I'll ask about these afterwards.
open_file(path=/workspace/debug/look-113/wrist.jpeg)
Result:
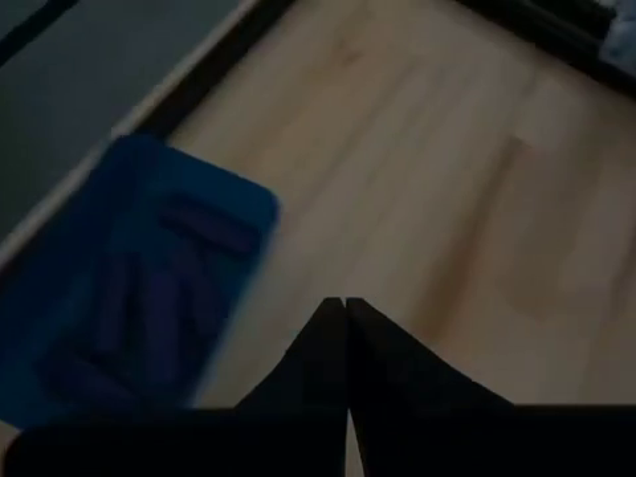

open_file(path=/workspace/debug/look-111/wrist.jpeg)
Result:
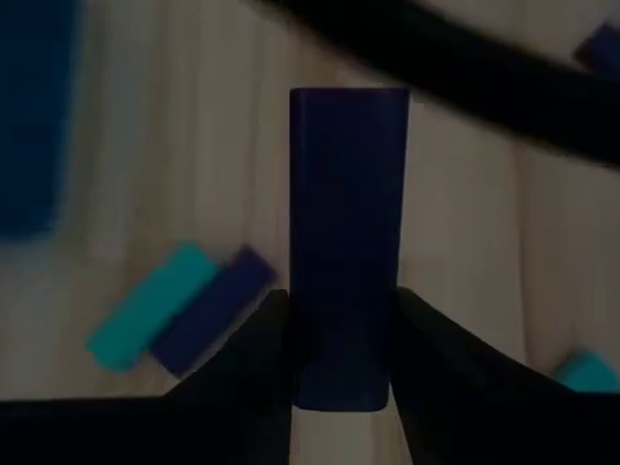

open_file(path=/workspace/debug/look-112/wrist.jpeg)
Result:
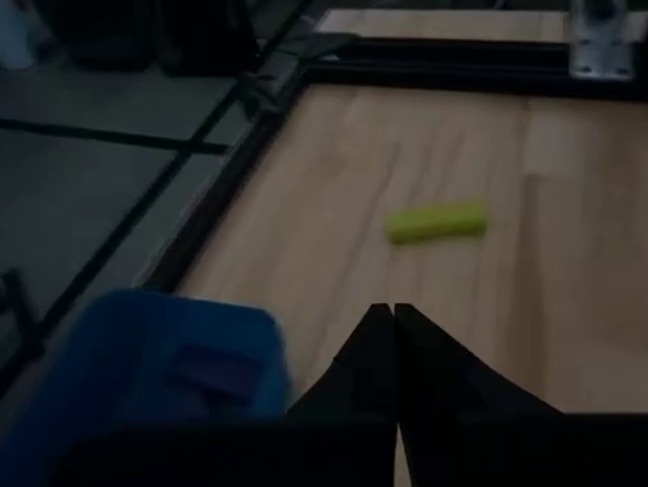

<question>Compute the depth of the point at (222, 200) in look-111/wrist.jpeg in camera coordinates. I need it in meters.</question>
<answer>Roughly 0.247 m.</answer>
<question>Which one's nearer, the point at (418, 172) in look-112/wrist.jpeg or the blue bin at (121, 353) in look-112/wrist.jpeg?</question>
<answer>The blue bin at (121, 353) in look-112/wrist.jpeg.</answer>
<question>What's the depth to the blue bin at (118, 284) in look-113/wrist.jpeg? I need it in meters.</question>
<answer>Roughly 0.302 m.</answer>
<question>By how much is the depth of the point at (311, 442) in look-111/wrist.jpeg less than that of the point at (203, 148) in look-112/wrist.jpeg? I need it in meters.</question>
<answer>1.713 m.</answer>
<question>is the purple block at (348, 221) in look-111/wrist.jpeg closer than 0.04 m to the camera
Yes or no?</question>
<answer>No.</answer>
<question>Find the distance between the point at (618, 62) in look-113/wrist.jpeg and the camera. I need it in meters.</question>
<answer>Roughly 0.420 m.</answer>
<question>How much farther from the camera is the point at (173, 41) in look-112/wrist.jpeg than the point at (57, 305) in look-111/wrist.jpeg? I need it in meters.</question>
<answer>2.017 m.</answer>
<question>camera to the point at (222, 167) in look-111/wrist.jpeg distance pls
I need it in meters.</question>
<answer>Roughly 0.250 m.</answer>
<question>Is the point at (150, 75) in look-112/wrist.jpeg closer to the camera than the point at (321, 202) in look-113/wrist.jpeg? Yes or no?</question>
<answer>No.</answer>
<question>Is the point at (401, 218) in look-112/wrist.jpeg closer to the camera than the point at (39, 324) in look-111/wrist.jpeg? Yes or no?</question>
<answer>No.</answer>
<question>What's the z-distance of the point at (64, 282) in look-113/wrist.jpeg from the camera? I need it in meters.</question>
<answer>Roughly 0.297 m.</answer>
